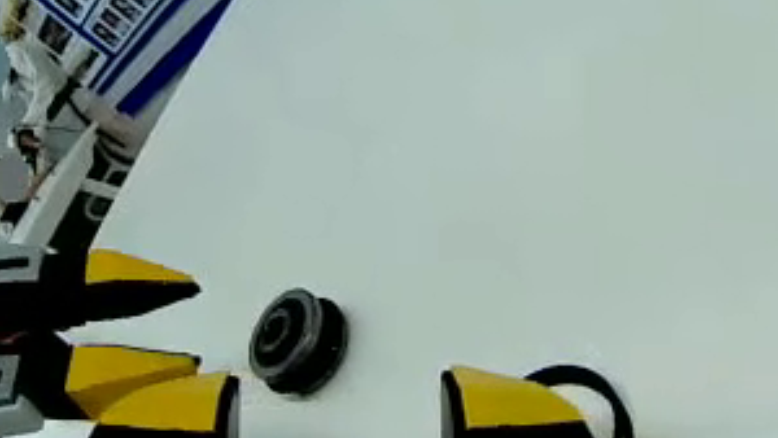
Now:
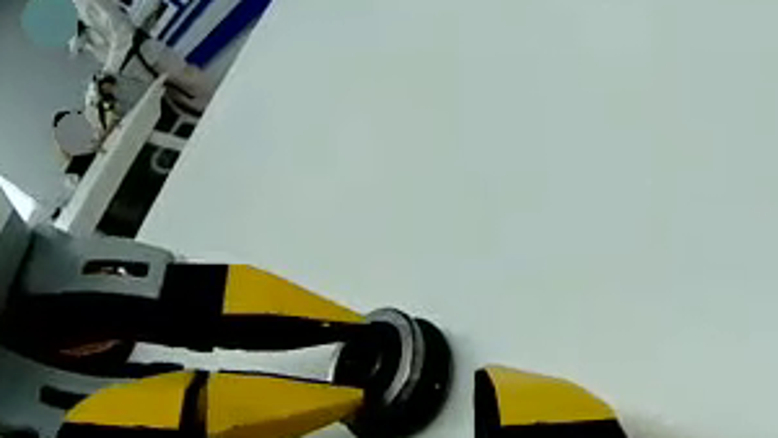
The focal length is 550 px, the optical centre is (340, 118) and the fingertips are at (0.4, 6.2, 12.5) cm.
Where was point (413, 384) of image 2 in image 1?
[311, 348]
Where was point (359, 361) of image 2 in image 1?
[270, 334]
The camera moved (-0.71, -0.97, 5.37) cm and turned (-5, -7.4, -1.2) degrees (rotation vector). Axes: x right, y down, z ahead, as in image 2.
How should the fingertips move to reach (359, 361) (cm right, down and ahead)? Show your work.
In image 1: (270, 334)
Lens distortion: noticeable, but triangulation still works here
Corrected for the turn = (270, 334) rotated by (5, 7.4, 1.2) degrees = (339, 278)
Shift in y = 278 − 361 = -83 px
Pixels from centre = 278 − 118 = 160 px
Depth = (focal length × move down − pixels from centre × move ahead) ÷ shift = (550 × (-0.97) − 160 × 5.37) ÷ (-83) = (-533.5 − 859.2) ÷ (-83) = -1392.7 ÷ (-83) = 16.8 cm
Right of the camera ≈ 0.6 cm
Down from the camera ≈ 8.0 cm
From the fingertips = (right, down, depth) − fingertips = (0.6, 8.0, 16.8) − (0.4, 6.2, 12.5) = (0.2, 1.8, 4.3) cm
Between the fingers? no
